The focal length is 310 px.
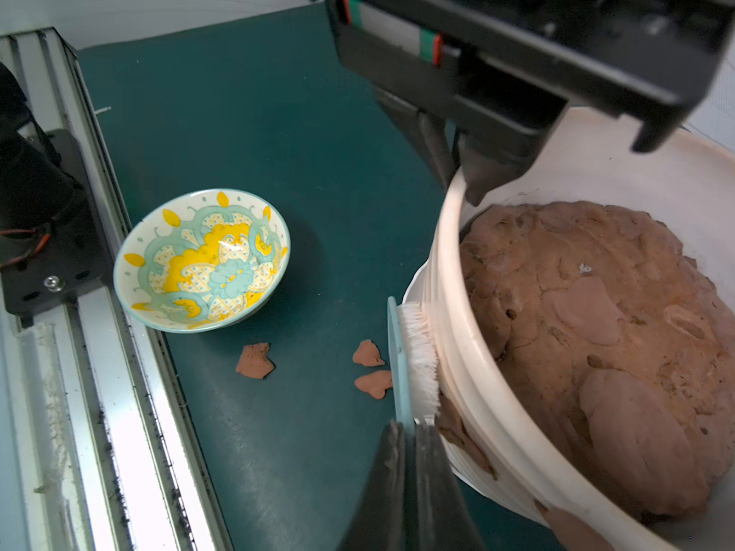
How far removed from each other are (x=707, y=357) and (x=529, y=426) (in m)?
0.157

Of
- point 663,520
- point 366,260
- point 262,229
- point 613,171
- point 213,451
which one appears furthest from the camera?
point 366,260

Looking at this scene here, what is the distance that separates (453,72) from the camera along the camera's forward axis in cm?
8.1

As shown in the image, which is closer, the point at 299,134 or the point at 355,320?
the point at 355,320

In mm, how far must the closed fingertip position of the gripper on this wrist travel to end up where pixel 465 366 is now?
31

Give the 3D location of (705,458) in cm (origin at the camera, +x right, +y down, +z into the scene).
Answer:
(16.6, 8.5, 13.7)

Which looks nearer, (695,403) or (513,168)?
(513,168)

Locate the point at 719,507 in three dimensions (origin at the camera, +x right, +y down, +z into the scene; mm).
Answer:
(168, 104, 132)

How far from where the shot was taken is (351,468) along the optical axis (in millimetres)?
243

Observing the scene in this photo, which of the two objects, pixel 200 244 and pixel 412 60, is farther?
pixel 200 244

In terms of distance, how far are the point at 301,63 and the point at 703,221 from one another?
51.7cm

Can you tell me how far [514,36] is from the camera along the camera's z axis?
0.214 ft

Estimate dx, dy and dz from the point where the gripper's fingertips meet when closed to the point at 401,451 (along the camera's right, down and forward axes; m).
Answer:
(-0.002, -0.007, -0.015)

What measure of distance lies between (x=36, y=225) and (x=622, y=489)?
48.0 cm

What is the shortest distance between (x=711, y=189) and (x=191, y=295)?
398mm

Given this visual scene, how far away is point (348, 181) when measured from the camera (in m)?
0.376

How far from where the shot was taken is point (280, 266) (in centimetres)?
26.5

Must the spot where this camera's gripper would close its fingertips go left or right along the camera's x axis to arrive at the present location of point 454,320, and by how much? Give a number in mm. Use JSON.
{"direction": "right", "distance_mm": 19}

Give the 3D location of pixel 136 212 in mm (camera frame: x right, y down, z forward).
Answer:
(-239, -62, 351)

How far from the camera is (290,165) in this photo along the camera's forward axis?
386mm

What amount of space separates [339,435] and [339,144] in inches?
12.46

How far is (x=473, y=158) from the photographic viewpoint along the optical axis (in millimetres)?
113

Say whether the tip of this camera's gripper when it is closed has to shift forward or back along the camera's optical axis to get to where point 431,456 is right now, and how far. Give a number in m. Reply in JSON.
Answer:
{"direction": "back", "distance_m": 0.024}

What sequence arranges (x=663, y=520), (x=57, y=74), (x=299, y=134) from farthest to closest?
(x=57, y=74) > (x=299, y=134) > (x=663, y=520)

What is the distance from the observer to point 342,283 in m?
0.315

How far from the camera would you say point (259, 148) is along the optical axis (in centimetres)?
39.8

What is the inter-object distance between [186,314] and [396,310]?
22.5 centimetres
